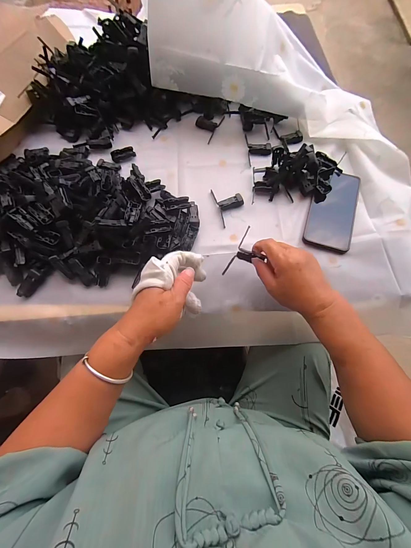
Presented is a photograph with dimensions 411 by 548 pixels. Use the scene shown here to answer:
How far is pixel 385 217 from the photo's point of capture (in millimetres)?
425

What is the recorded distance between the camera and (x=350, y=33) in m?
1.527

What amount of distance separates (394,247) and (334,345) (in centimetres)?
23.2

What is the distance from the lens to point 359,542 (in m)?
0.170

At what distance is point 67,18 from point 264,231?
0.816 metres

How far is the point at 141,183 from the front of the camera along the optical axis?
1.395 feet

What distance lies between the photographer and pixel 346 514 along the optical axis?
0.185 m

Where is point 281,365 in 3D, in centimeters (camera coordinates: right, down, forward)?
(13.1, 15.9, 42.0)

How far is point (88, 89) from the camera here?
48.1 centimetres

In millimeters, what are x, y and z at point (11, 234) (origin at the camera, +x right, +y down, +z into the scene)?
(-317, -64, 396)

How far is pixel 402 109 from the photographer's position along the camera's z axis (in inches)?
51.04

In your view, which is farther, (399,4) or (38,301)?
(399,4)

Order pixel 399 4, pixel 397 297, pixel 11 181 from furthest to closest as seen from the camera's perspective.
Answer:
pixel 399 4, pixel 11 181, pixel 397 297

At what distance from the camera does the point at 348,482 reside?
197mm

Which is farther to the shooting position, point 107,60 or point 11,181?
point 107,60

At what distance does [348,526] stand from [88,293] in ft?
1.314

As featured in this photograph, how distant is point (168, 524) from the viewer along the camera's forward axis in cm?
17.5

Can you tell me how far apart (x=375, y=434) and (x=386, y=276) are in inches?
9.06

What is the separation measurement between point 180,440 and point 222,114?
1.953ft

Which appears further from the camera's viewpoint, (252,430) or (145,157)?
(145,157)

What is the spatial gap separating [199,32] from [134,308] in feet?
1.600

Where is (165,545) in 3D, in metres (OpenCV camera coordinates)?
(-0.027, 0.183, 0.164)

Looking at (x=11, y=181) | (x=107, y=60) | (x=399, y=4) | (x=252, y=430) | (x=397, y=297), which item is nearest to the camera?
(x=252, y=430)
